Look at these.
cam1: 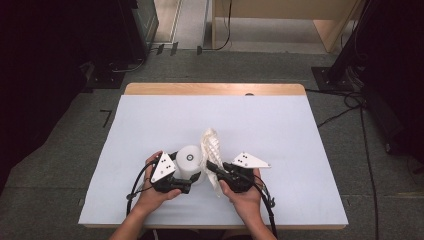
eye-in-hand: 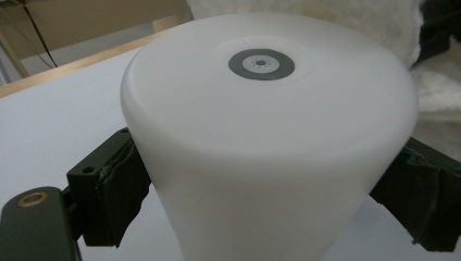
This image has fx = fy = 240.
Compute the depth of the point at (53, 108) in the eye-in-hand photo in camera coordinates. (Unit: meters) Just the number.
0.275
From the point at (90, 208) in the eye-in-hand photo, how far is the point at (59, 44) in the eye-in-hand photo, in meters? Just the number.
1.610
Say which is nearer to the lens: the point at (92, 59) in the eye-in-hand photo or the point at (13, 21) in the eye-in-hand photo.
point at (92, 59) in the eye-in-hand photo
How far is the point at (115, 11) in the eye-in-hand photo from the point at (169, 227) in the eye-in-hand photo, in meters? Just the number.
1.577
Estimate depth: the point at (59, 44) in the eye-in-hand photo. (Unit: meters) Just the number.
1.298
